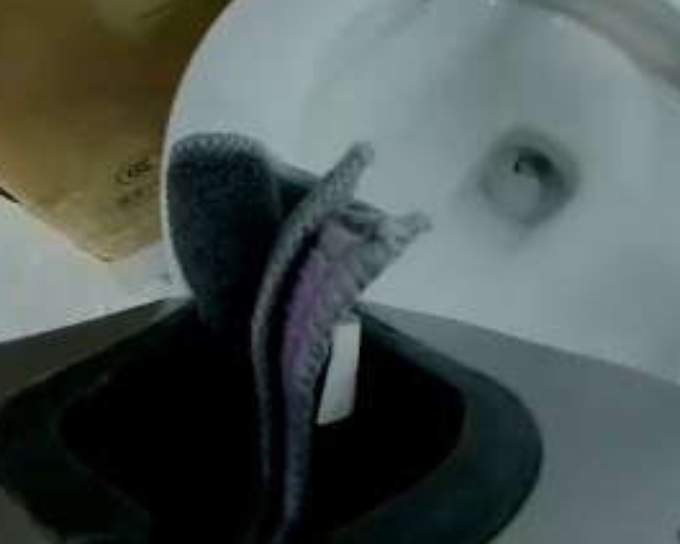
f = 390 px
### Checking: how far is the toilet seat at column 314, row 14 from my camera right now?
17 cm.

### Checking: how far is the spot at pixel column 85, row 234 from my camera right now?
42 cm.

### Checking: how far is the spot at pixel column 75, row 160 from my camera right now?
32 cm.

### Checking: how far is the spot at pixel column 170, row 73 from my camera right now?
30 cm.

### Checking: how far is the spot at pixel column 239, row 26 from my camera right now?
16 cm.

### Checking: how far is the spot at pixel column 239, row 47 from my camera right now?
16 cm.

